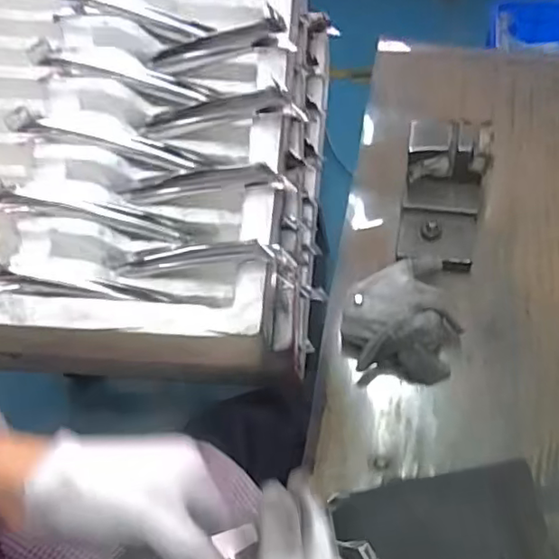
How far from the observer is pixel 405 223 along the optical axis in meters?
0.492

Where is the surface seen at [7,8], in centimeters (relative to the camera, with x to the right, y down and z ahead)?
(-26.2, -25.7, 64.8)

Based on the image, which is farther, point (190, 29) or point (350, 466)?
point (190, 29)

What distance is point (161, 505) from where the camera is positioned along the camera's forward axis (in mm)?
273

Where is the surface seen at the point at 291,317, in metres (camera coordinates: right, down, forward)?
(0.014, 0.041, 0.588)

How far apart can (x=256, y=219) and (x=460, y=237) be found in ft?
0.569

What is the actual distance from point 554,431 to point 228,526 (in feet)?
0.887

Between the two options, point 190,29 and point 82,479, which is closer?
point 82,479

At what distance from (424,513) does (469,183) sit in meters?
0.268

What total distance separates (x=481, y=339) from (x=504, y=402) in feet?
0.181

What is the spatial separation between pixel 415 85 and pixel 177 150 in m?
0.230

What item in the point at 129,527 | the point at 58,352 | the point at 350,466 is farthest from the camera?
the point at 58,352

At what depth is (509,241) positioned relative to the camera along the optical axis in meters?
0.494

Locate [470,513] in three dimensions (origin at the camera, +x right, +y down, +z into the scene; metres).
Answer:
(0.141, 0.173, 0.400)

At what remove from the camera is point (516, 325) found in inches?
18.38

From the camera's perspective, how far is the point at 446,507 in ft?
1.322

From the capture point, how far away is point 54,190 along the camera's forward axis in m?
0.520

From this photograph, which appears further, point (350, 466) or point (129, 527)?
point (350, 466)

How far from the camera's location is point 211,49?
57.9 cm

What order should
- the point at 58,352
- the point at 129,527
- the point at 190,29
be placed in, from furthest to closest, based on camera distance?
the point at 190,29, the point at 58,352, the point at 129,527

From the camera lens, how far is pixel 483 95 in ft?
1.794

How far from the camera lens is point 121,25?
59.8 cm

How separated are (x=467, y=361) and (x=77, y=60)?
423 mm
